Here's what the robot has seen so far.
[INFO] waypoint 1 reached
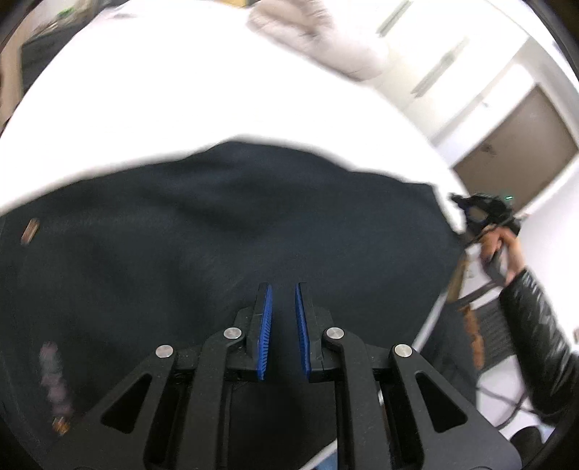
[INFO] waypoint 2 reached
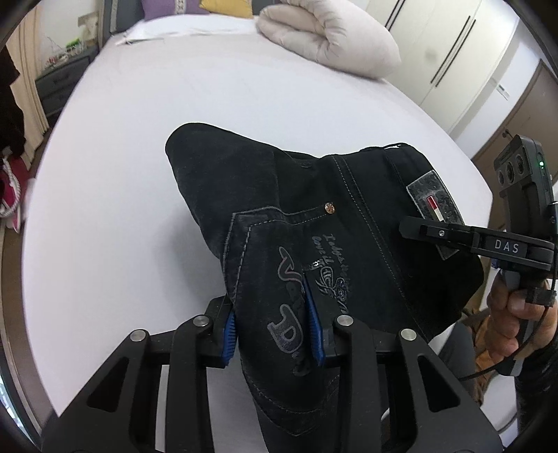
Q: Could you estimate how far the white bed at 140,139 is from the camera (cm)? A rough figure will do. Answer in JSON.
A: {"estimate_cm": 30}
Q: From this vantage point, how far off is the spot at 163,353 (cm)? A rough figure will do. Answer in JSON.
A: {"estimate_cm": 6}
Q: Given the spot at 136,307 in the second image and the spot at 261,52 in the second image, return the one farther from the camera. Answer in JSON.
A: {"estimate": "spot at 261,52 in the second image"}
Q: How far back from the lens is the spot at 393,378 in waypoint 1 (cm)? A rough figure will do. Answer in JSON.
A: {"estimate_cm": 6}
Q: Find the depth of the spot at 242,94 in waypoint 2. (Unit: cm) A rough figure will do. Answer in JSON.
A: {"estimate_cm": 43}
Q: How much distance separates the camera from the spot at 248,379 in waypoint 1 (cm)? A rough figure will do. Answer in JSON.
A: {"estimate_cm": 7}
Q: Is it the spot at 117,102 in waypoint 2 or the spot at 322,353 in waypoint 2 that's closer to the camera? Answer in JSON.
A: {"estimate": "spot at 322,353 in waypoint 2"}
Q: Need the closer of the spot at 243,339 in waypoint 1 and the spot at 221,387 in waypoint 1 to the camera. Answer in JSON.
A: {"estimate": "spot at 221,387 in waypoint 1"}
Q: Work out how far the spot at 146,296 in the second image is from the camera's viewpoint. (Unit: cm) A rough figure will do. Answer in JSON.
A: {"estimate_cm": 20}
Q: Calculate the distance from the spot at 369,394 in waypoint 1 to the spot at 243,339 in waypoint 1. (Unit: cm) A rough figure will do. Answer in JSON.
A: {"estimate_cm": 5}
